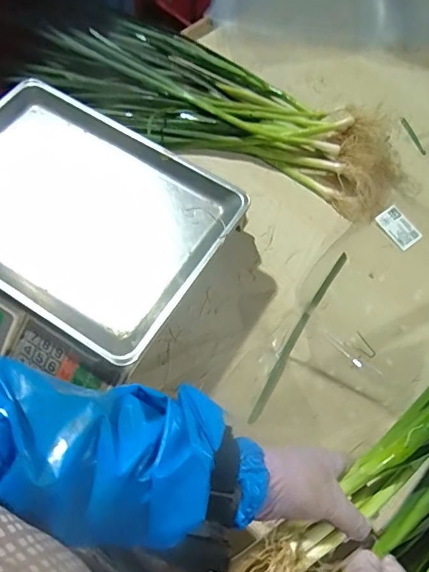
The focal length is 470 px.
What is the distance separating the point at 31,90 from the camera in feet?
1.959

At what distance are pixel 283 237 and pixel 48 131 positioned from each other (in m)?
0.327

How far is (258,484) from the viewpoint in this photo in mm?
352

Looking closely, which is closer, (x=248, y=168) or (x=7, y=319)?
(x=7, y=319)

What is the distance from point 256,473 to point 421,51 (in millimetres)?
787

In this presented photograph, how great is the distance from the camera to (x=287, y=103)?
707mm

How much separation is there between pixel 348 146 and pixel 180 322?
0.335 meters

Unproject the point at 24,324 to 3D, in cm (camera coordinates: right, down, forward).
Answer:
(-20.5, 4.2, 50.8)

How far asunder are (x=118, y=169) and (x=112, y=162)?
12mm

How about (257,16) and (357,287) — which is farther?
(257,16)

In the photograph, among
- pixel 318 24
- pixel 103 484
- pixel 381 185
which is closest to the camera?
pixel 103 484

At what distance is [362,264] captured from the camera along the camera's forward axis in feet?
2.051

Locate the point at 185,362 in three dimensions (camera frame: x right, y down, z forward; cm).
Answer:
(-3.5, 9.2, 56.4)

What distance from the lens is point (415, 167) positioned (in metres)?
0.704

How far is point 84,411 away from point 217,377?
263 mm

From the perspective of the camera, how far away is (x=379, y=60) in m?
0.804

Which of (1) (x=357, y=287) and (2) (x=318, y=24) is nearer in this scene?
(1) (x=357, y=287)

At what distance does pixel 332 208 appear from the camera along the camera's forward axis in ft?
2.169

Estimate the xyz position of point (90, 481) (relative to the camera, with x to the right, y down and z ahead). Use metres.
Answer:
(-0.081, 0.127, 0.304)

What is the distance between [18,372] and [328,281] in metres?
0.414

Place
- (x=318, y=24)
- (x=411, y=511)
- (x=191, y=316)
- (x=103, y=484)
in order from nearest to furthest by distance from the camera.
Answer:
(x=103, y=484), (x=411, y=511), (x=191, y=316), (x=318, y=24)

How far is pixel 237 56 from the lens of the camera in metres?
0.796

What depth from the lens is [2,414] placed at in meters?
0.279
